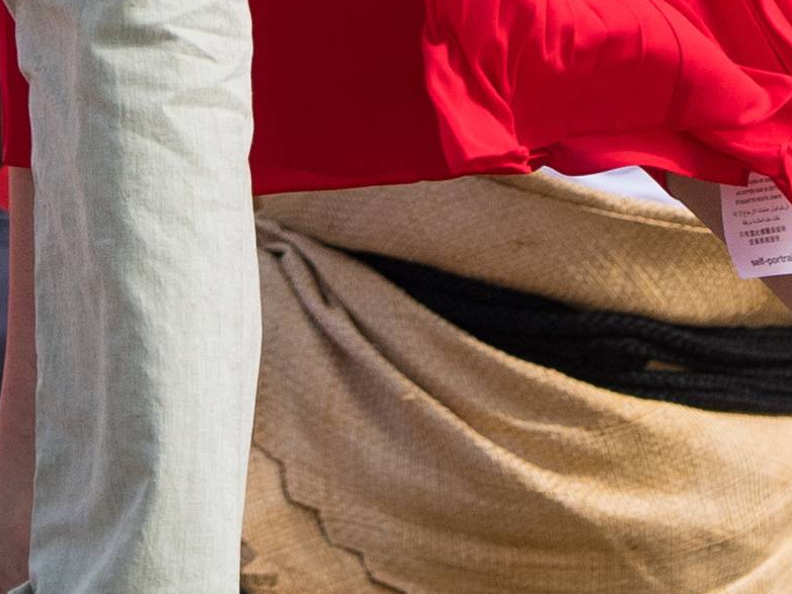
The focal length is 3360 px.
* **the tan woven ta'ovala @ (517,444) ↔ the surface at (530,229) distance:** 0.15 m.
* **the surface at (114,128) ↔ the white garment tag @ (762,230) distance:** 0.46 m.
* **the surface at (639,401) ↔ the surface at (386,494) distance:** 0.20 m.
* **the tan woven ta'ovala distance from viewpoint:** 2.37 m.
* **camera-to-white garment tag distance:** 1.99 m.
